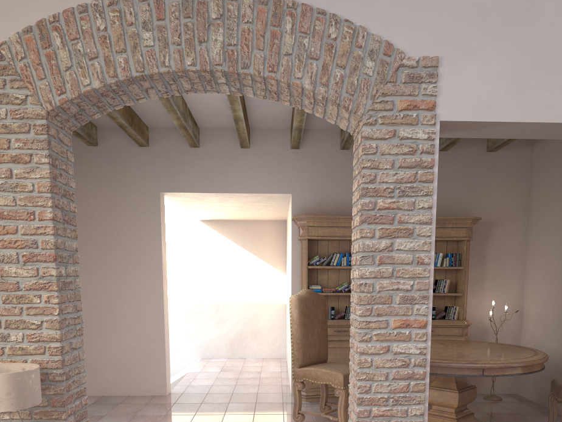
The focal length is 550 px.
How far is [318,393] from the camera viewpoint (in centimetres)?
574

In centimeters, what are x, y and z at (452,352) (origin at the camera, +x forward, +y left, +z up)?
(434, -140, -111)

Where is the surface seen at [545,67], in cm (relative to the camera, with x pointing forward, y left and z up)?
(345, -152, 79)

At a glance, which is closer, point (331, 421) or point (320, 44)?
point (320, 44)

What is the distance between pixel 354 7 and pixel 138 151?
348cm

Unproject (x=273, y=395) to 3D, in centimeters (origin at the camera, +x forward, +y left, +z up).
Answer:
(600, 10, -205)

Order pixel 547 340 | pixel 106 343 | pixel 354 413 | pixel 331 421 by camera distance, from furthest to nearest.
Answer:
pixel 106 343
pixel 547 340
pixel 331 421
pixel 354 413

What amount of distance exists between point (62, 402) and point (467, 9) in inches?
128

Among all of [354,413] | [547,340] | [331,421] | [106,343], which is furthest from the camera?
[106,343]

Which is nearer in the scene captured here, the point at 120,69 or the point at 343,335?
the point at 120,69

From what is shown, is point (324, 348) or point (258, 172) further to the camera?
point (258, 172)

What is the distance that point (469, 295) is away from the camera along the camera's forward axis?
6.18 metres

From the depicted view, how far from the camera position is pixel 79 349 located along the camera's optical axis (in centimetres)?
354

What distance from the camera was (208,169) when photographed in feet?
20.7

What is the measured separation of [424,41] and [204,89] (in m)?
1.32

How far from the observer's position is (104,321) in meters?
6.11

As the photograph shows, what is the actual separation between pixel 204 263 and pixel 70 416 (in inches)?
231

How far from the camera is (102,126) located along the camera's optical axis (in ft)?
20.8

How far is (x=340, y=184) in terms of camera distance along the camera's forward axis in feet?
20.7

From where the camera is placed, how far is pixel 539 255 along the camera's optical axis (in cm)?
593

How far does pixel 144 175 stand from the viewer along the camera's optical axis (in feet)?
20.7

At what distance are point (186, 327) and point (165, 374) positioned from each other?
295cm

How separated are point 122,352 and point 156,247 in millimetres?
1227
